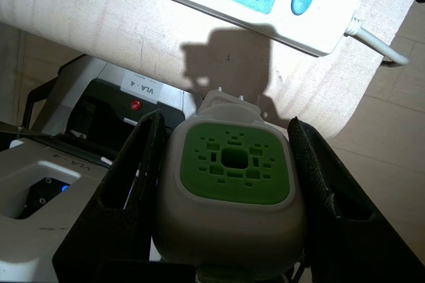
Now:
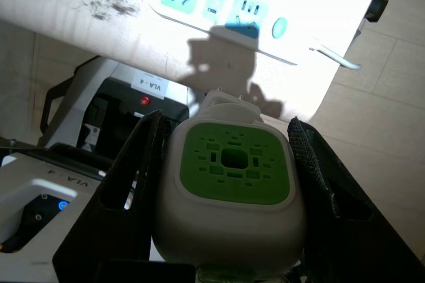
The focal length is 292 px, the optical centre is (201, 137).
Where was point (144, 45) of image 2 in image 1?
[110, 27]
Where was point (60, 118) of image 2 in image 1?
[43, 122]
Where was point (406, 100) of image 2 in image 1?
[424, 109]
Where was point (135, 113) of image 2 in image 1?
[124, 118]
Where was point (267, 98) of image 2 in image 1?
[281, 102]
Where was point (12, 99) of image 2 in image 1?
out of view
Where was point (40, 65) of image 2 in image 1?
[26, 65]
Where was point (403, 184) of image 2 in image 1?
[419, 201]
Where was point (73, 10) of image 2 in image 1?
out of view
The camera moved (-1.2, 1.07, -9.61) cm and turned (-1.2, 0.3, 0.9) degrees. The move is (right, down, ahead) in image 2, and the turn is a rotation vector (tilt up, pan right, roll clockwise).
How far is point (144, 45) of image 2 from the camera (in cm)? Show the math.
In image 1: (110, 27)
Lens distortion: small
Corrected for the turn = (110, 27) rotated by (1.2, -0.3, -0.9) degrees = (106, 21)
Shift in x = 106 - 144 = -38 px
Pixels from centre = 106 - 201 = -95 px
Depth = (focal length · move right - pixels from centre · move ahead) / shift = (292 · (-1.2) - (-95) · (-9.61)) / (-38) = (-350.4 - 912.95) / (-38) = -1263.35 / (-38) = 33.2 cm
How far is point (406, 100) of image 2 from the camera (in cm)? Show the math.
In image 1: (424, 109)
Lens distortion: small
Corrected for the turn = (424, 109) rotated by (1.2, -0.3, -0.9) degrees = (422, 99)
Shift in x = 422 - 406 = 16 px
Pixels from centre = 422 - 201 = 221 px
Depth = (focal length · move right - pixels from centre · move ahead) / shift = (292 · (-1.2) - 221 · (-9.61)) / 16 = (-350.4 - (-2123.81)) / 16 = 1773.41 / 16 = 110.8 cm
